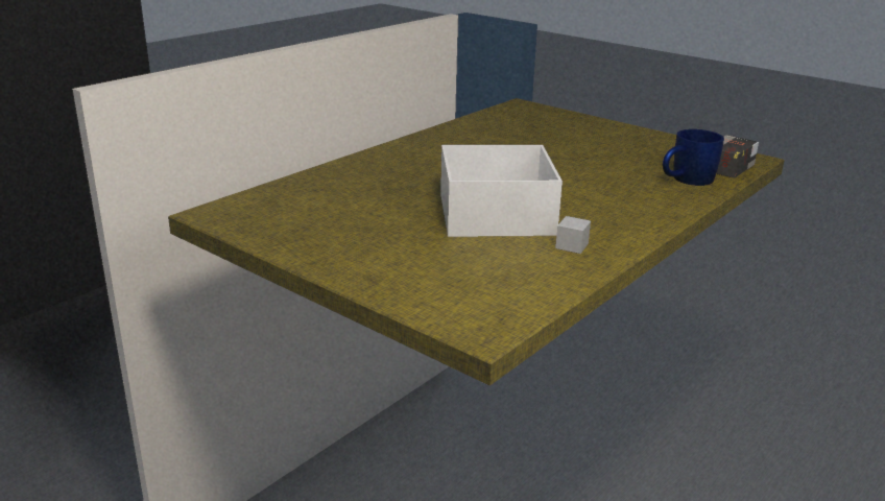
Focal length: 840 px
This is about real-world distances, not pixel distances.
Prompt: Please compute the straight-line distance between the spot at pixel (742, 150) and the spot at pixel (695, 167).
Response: 10.6 cm

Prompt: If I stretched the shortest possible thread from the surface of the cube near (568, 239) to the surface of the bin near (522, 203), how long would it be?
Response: 1.4 cm

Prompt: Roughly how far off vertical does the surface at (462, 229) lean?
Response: 0°

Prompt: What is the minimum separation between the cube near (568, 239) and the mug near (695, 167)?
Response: 25.7 cm

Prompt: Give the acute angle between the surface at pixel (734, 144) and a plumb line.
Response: 90°

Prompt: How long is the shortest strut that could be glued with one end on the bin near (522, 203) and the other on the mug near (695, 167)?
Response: 19.7 cm

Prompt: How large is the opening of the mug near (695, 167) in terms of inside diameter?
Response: 6.4 cm

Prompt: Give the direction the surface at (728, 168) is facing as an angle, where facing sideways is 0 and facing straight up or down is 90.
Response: 0°

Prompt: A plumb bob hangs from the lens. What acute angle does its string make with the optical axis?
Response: 64°

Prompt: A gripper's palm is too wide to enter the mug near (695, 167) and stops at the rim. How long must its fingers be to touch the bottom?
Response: 6.3 cm

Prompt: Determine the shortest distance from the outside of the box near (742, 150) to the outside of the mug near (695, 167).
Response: 1.0 cm

